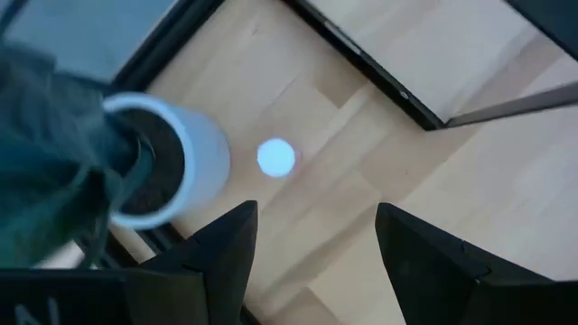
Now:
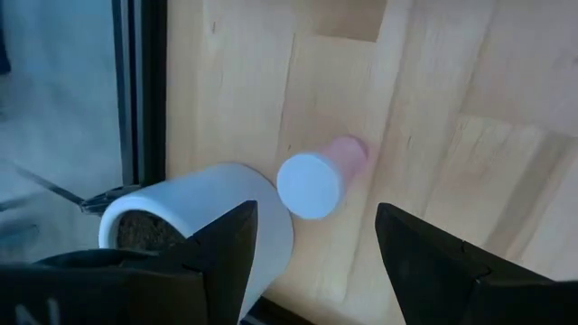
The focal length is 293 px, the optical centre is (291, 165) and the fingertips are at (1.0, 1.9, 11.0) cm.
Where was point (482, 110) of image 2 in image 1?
[364, 172]
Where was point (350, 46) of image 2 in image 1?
[325, 103]
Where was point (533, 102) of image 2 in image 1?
[385, 179]
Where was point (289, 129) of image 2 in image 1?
[263, 120]
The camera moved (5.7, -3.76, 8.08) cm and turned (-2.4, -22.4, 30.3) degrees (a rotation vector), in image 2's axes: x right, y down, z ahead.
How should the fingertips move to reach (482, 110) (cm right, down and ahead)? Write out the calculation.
In image 1: (364, 172)
Lens distortion: small
Without the rotation = (364, 172) rotated by (2.4, 22.4, -30.3) degrees = (489, 81)
Shift in y = 81 - 110 = -29 px
Pixels from centre = 81 - 165 = -84 px
Depth = (focal length * move down - pixels from centre * move ahead) / shift = (293 * (-3.76) - (-84) * 8.08) / (-29) = (-1101.68 - (-678.72)) / (-29) = -422.96 / (-29) = 14.6 cm
Right of the camera ~ 9.7 cm
Down from the camera ~ -2.7 cm
From the fingertips = (right, down, depth) - fingertips = (9.7, -2.7, 14.6) - (1.0, 1.9, 11.0) = (8.7, -4.6, 3.6) cm
Between the fingers? no
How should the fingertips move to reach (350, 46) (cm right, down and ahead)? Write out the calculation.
In image 1: (325, 103)
Lens distortion: small
Without the rotation = (325, 103) rotated by (2.4, 22.4, -30.3) degrees = (402, 41)
Shift in x = 402 - 350 = 52 px
Pixels from centre = 402 - 291 = 111 px
Depth = (focal length * move right - pixels from centre * move ahead) / shift = (293 * 5.7 - 111 * 8.08) / 52 = (1670.1 - 896.88) / 52 = 773.22 / 52 = 14.9 cm
Right of the camera = (x - centre x) * depth / focal length = (350 - 291) * 14.9 / 293 = 3.0 cm
Down from the camera = (y - centre y) * depth / focal length = (46 - 165) * 14.9 / 293 = -6.1 cm
From the fingertips = (right, down, depth) - fingertips = (3.0, -6.1, 14.9) - (1.0, 1.9, 11.0) = (2.0, -8.0, 3.9) cm
Between the fingers? no
